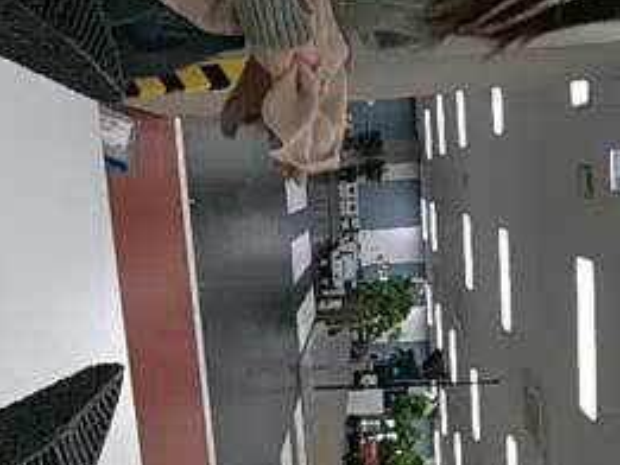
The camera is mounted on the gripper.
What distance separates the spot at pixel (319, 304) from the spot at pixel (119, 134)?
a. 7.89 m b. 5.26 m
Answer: a. 7.89 m
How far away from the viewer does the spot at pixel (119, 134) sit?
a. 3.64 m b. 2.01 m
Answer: b. 2.01 m
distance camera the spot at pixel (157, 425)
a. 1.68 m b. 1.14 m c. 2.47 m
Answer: c. 2.47 m
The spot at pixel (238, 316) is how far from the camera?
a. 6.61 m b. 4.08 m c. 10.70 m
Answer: b. 4.08 m
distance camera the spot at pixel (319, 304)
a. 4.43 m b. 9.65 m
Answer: b. 9.65 m
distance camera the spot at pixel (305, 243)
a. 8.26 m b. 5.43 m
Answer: a. 8.26 m
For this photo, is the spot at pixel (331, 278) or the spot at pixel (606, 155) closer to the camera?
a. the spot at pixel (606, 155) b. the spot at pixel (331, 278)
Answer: a. the spot at pixel (606, 155)
